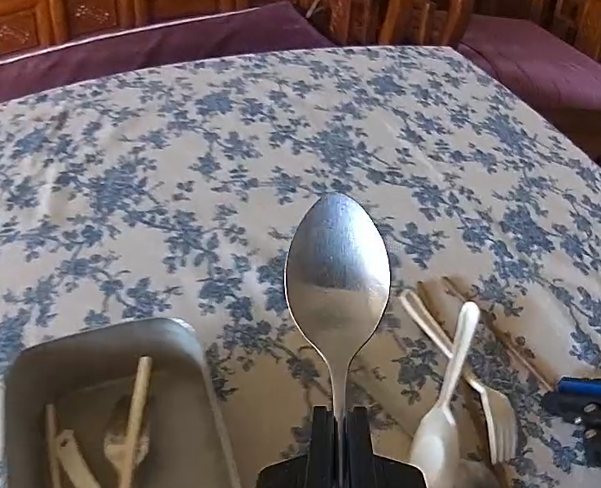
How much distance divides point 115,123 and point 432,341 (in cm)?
43.8

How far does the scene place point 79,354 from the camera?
27.8cm

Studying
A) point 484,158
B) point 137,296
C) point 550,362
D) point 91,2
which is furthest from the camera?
point 91,2

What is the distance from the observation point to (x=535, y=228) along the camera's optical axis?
1.456 feet

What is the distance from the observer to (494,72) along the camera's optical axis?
948mm

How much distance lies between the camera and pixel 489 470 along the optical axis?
26.0 cm

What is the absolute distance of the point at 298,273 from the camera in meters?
0.145

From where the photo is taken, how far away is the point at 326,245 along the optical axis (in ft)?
0.488

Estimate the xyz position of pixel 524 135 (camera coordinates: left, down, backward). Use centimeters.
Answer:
(-28.0, -14.3, -58.1)

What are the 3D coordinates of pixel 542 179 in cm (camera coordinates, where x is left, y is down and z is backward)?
(-26.6, -7.7, -50.8)

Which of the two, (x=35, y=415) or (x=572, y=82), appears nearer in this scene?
(x=35, y=415)

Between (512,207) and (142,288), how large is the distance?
35.1cm

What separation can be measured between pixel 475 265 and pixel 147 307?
265 millimetres

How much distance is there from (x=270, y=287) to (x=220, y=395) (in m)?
0.097

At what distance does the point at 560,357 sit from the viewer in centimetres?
33.2

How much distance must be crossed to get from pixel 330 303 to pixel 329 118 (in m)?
0.461

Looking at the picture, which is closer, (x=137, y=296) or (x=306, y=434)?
(x=306, y=434)

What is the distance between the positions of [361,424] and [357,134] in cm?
47.3

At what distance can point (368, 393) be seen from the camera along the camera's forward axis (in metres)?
0.309

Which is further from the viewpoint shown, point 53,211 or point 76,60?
point 76,60

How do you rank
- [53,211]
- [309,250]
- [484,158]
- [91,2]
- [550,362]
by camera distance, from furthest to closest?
[91,2], [484,158], [53,211], [550,362], [309,250]

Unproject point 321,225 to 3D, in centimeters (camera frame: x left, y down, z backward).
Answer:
(-0.6, -0.6, -15.2)

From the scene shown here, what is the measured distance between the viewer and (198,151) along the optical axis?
1.678 feet
